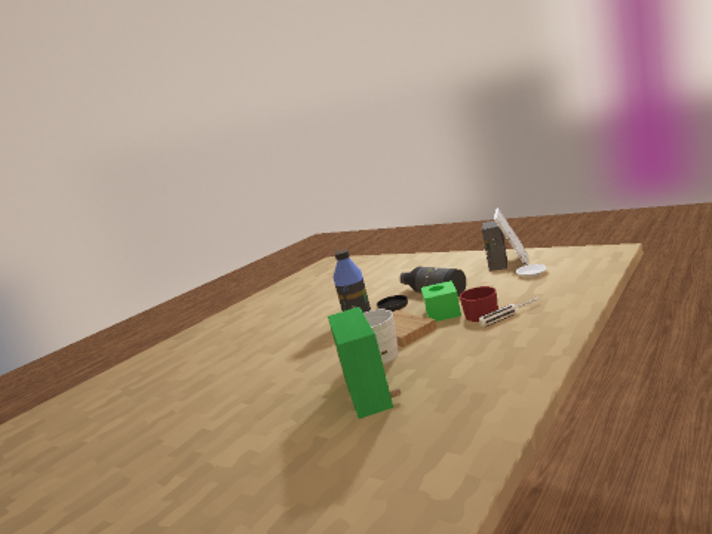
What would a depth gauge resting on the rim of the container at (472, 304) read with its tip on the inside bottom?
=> 4.1 centimeters
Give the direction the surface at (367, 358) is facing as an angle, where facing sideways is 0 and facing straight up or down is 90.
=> 0 deg
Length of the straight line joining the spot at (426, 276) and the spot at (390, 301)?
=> 10.5 centimeters
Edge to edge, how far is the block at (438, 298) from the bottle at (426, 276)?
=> 2.2 centimeters
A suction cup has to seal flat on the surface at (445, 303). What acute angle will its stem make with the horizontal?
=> 1 deg
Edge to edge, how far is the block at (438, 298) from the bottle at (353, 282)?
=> 11.6 centimeters
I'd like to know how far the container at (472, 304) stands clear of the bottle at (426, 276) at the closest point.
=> 8.3 centimeters
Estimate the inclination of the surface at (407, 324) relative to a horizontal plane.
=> 1 deg
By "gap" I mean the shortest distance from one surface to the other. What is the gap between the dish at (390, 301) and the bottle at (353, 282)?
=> 2.5 centimeters
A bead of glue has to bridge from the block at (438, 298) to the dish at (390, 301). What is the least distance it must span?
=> 6.4 centimeters
